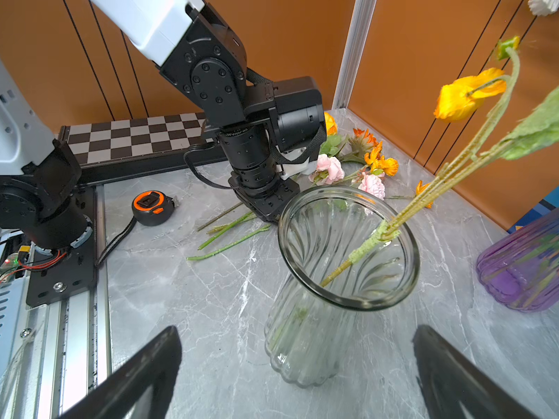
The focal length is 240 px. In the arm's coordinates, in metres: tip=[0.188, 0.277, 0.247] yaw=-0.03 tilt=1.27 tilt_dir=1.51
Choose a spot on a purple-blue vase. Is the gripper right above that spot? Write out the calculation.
Purple-blue vase: pixel (550, 261)
Going straight down, the gripper lands at: (267, 417)
Error right in the image ≈ 0.384 m
Error up in the image ≈ 0.152 m
Image right, in the arm's axes = (cos(yaw), sin(yaw)) = (cos(-0.03), sin(-0.03)) = (1.000, -0.030)
Image up, in the arm's axes = (-sin(yaw), cos(yaw)) = (0.030, 1.000)
Move = error right × image right + error up × image up = 0.384 × (1.000, -0.030) + 0.152 × (0.030, 1.000) = (0.389, 0.140) m
New position = tip + move = (0.188, 0.277) + (0.389, 0.140) = (0.577, 0.417) m
Distance to move = √(0.389² + 0.140²) = 0.413 m
Lined up (within 0.02 m)? 0.413 ≥ 0.02, so no
